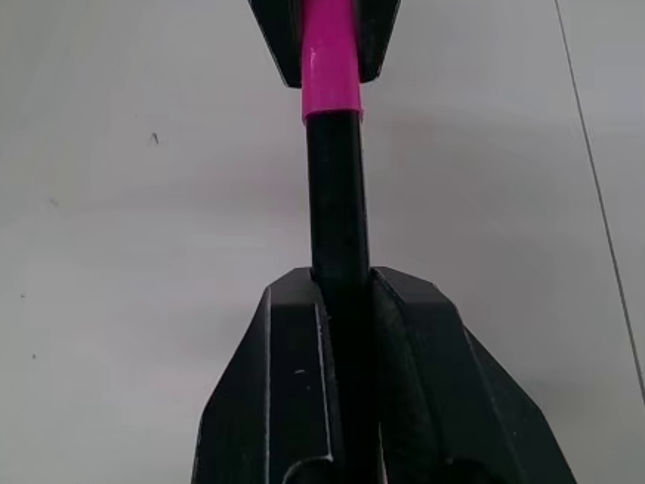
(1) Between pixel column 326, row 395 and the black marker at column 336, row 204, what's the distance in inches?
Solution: 1.5
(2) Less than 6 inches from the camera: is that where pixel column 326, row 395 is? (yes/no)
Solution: Yes
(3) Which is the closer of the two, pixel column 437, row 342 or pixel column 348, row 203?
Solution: pixel column 437, row 342
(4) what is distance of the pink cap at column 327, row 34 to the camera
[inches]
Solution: 4.0
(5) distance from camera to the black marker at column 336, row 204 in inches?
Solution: 3.7
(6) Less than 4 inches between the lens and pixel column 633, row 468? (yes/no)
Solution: No
